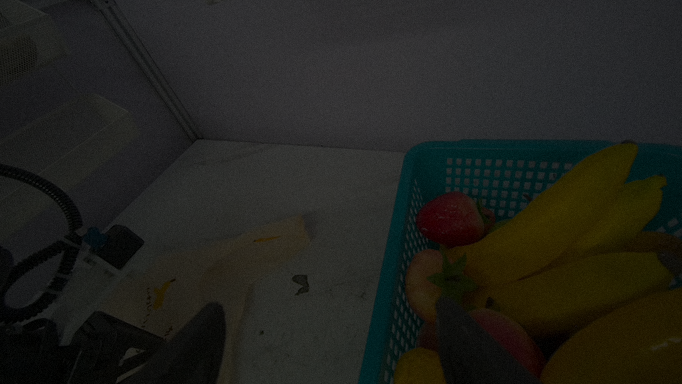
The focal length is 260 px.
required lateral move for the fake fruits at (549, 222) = right
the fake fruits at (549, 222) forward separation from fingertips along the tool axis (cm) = 9.0
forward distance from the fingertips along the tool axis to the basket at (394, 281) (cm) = 9.5
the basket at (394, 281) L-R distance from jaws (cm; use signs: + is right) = 6.1
